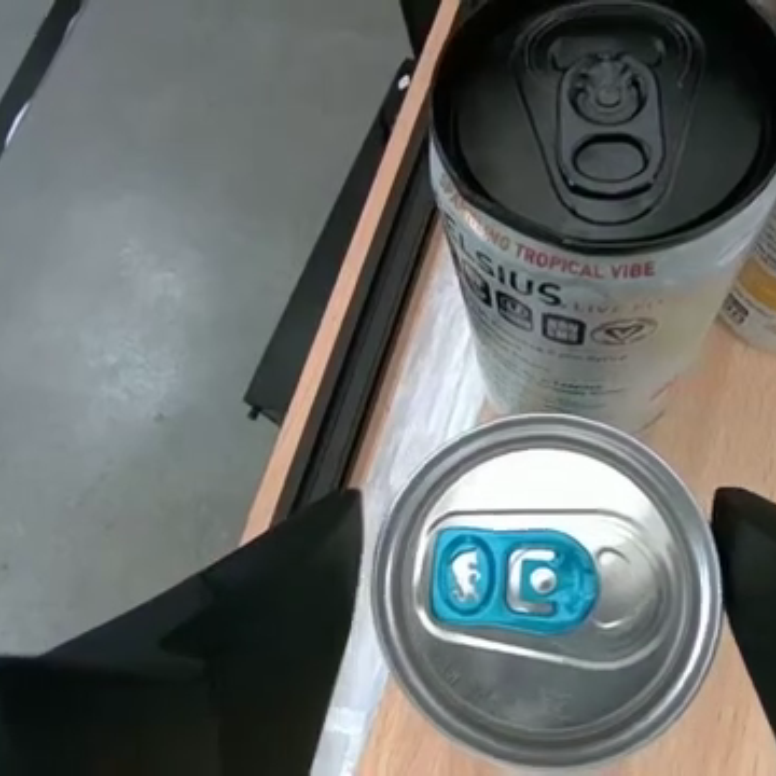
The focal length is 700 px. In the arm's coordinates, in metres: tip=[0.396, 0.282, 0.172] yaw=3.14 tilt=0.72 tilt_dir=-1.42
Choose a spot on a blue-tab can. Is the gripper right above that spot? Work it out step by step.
Blue-tab can: pixel (539, 591)
Where the gripper would land: (530, 516)
Gap right in the image ≈ 0.001 m
Gap up in the image ≈ -0.012 m
Image right, in the arm's axes = (cos(yaw), sin(yaw)) = (cos(3.14), sin(3.14)) = (-1.000, 0.002)
Image up, in the arm's axes = (-sin(yaw), cos(yaw)) = (-0.002, -1.000)
Move = gap right × image right + gap up × image up = 0.001 × (-1.000, 0.002) + (-0.012) × (-0.002, -1.000) = (-0.001, 0.012) m
New position = tip + move = (0.396, 0.282) + (-0.001, 0.012) = (0.395, 0.294) m
Distance to move = √((-0.001)² + 0.012²) = 0.012 m
Lined up (within 0.02 m)? 0.012 < 0.02, so yes
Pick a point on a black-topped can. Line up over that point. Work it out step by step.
Black-topped can: pixel (608, 184)
Where the gripper would land: (530, 516)
Gap right in the image ≈ 0.014 m
Gap up in the image ≈ 0.043 m
Image right, in the arm's axes = (cos(yaw), sin(yaw)) = (cos(3.14), sin(3.14)) = (-1.000, 0.002)
Image up, in the arm's axes = (-sin(yaw), cos(yaw)) = (-0.002, -1.000)
Move = gap right × image right + gap up × image up = 0.014 × (-1.000, 0.002) + 0.043 × (-0.002, -1.000) = (-0.014, -0.043) m
New position = tip + move = (0.396, 0.282) + (-0.014, -0.043) = (0.382, 0.239) m
Distance to move = √((-0.014)² + (-0.043)²) = 0.045 m
Lined up before moving (within 0.02 m)? 0.045 ≥ 0.02, so no
